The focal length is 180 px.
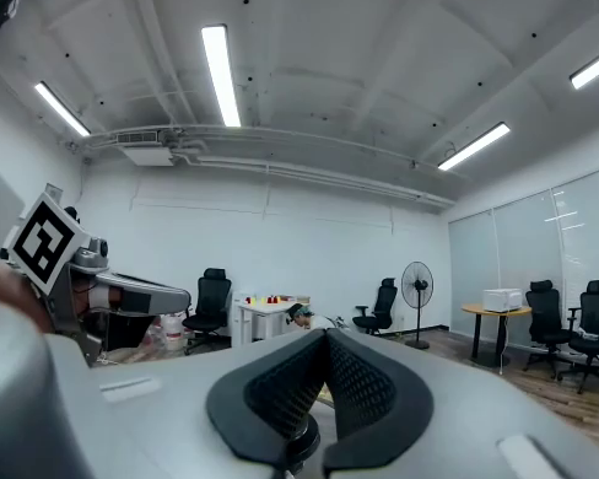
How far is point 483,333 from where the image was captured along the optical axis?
7.041ft

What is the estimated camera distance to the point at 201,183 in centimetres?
329.0

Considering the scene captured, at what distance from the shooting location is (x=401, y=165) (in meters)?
3.418

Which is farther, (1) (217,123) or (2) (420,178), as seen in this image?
(2) (420,178)

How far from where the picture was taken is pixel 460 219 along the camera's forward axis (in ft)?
10.070

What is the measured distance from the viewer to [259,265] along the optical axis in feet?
10.173

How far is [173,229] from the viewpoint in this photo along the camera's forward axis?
10.105 ft

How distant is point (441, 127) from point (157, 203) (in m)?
5.427

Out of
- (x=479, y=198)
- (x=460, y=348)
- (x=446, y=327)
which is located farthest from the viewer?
(x=446, y=327)

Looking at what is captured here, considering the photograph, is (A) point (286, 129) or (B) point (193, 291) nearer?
(B) point (193, 291)

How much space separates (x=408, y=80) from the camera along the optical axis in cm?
192.3

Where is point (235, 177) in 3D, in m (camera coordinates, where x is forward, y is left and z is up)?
(3.375, 1.223, 1.153)

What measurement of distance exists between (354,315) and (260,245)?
6.736ft

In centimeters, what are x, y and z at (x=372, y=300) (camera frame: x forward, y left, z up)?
(314.6, -132.9, -113.4)

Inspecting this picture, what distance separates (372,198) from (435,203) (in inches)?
56.78

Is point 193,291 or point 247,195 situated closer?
point 193,291

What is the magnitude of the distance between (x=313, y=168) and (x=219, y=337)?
3118 mm

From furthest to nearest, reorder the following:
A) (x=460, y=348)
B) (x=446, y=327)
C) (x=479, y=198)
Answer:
1. (x=446, y=327)
2. (x=479, y=198)
3. (x=460, y=348)

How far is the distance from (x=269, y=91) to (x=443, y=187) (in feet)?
13.777

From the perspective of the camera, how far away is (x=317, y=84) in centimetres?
230.3

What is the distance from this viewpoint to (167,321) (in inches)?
88.60

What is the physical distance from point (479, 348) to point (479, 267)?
151.4 centimetres

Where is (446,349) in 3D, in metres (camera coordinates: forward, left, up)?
(2.104, -2.256, -1.765)
